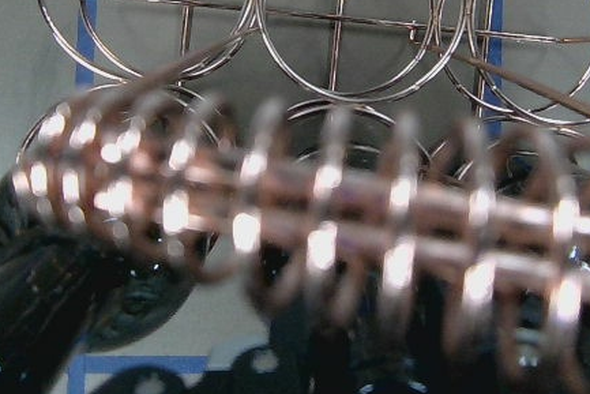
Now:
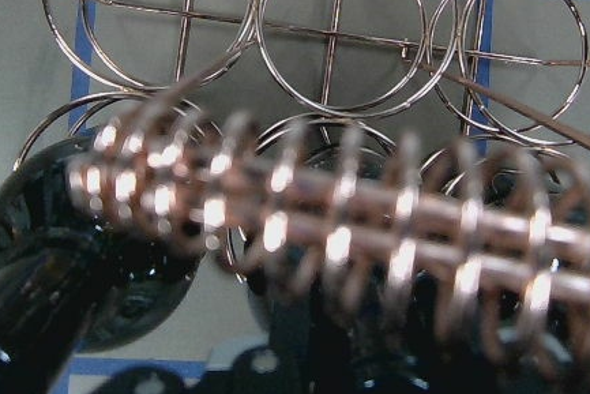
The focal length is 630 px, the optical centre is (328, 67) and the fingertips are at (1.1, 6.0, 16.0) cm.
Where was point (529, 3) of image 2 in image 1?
out of view
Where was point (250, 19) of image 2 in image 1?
[250, 5]
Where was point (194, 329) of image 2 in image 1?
[209, 323]
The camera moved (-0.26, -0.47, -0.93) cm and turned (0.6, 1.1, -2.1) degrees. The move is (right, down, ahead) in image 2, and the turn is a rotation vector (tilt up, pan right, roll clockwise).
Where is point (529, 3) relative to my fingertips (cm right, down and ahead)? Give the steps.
Same point in image 1: out of view, so can't triangulate
Depth ~ 38.5 cm
Right of the camera = (x - centre x) * depth / focal length = (529 - 328) * 38.5 / 630 = 12.3 cm
Down from the camera = (y - centre y) * depth / focal length = (3 - 67) * 38.5 / 630 = -3.9 cm
Offset = (right, down, depth) - fingertips = (12.3, -3.9, 38.5) - (1.1, 6.0, 16.0) = (11.2, -9.9, 22.5) cm
Would closing now pinch that exact spot? no
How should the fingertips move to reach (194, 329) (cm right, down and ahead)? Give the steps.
Same point in image 1: (209, 323)
Lens distortion: small
Corrected for the turn = (209, 323) rotated by (-0.6, -1.1, 2.1) degrees = (186, 327)
Disparity in x = 186 - 194 = -8 px, too small to triangulate
Depth ~ 36.8 cm
Right of the camera = (x - centre x) * depth / focal length = (194 - 328) * 36.8 / 630 = -7.8 cm
Down from the camera = (y - centre y) * depth / focal length = (329 - 67) * 36.8 / 630 = 15.3 cm
Offset = (right, down, depth) - fingertips = (-7.8, 15.3, 36.8) - (1.1, 6.0, 16.0) = (-8.9, 9.3, 20.8) cm
Would closing now pinch that exact spot? no
